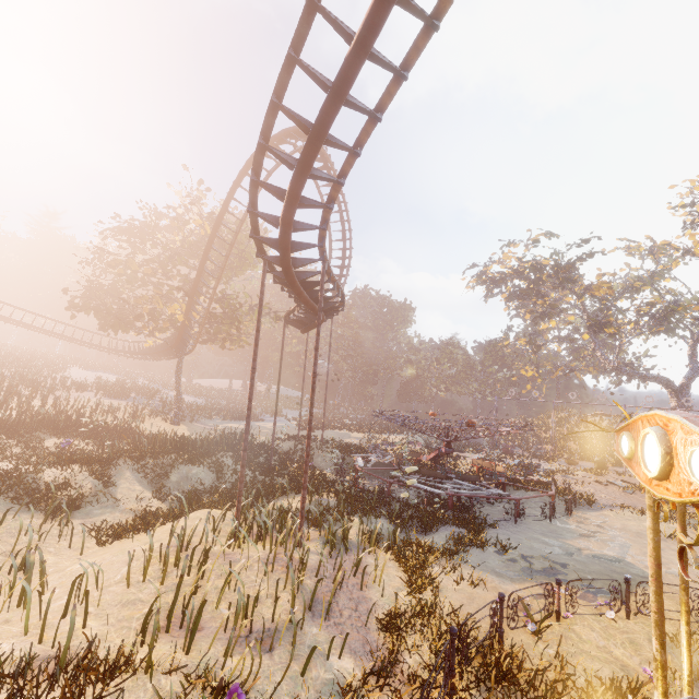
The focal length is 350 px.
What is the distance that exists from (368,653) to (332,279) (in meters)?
11.1

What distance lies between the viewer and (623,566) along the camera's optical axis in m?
12.0

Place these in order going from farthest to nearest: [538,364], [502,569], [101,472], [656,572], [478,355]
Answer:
[478,355]
[538,364]
[101,472]
[502,569]
[656,572]

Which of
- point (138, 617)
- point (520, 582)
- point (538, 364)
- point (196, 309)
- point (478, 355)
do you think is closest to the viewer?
point (138, 617)

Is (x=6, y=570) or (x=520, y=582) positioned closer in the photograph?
(x=6, y=570)

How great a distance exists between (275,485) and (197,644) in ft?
39.0

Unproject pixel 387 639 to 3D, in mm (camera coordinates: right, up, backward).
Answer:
(843, -6488, -7820)

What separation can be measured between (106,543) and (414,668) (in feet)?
32.6

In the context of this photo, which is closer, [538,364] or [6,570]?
[6,570]

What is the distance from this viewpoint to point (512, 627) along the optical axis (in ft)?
25.9

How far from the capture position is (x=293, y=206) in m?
8.91

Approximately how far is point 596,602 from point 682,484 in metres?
9.41

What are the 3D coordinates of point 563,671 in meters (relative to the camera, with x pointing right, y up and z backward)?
(4.11, -6.19, -6.73)

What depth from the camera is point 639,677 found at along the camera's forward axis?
717cm

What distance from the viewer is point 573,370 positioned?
166 feet

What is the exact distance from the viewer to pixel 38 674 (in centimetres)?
472

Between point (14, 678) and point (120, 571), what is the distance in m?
3.49

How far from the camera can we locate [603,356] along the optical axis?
43656 mm

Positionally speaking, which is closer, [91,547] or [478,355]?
[91,547]

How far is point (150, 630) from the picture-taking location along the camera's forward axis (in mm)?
6457

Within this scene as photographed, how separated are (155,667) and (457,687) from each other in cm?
525

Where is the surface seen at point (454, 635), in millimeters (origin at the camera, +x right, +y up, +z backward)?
(1948, -5280, -6461)

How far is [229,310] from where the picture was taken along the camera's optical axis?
96.9 ft
